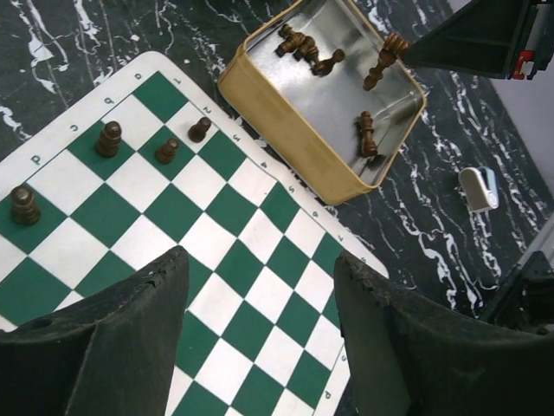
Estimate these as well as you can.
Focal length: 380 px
Q1. Quick check: how far is the spot at pixel (345, 120) from the spot at pixel (427, 133), in centimeters?
A1. 15.6 cm

Q2. When you look at this picture and think about how far things are from the camera, which would you say is nearer, the spot at pixel (345, 120) or the spot at pixel (181, 155)?
A2. The spot at pixel (181, 155)

Q3. How much distance separates the camera from the spot at pixel (167, 146), in centimeters?
A3. 29.3 cm

Q4. Say the depth of the spot at pixel (363, 35). Give it in centimeters.
A4. 43.8 cm

Q5. In this photo, does the spot at pixel (427, 133) lie less than 100 cm from the point the shot was taken from?
A5. Yes

Q6. The spot at pixel (181, 155) is how far from the spot at pixel (134, 108), in centimeters?
A6. 5.4 cm

